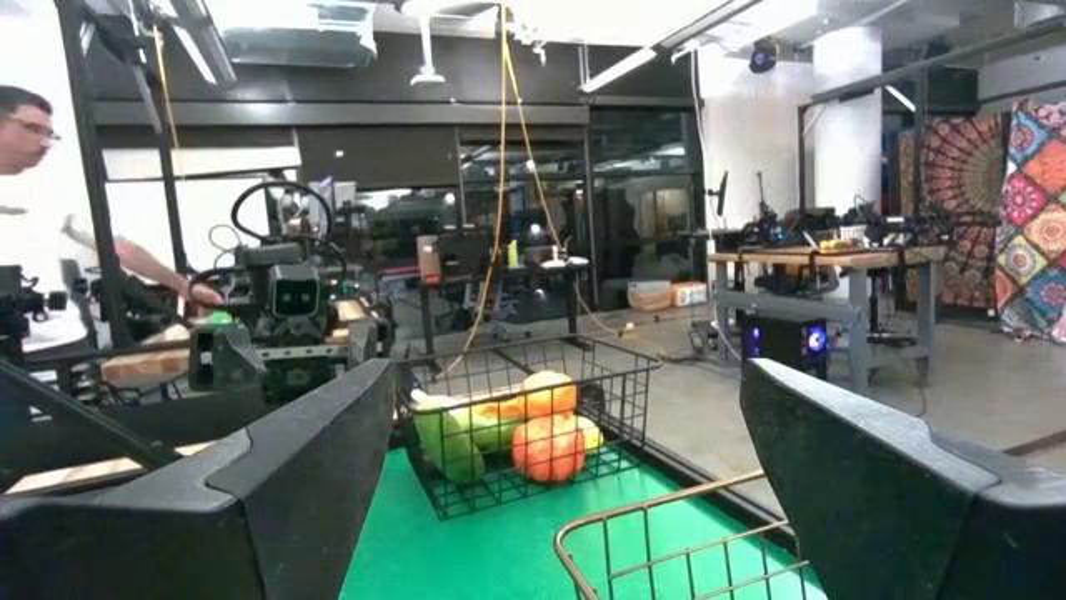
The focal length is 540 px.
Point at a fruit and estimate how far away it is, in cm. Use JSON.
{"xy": [550, 439], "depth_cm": 58.4}
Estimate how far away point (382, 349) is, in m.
0.59
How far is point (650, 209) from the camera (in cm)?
529.5
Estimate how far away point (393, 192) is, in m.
4.40
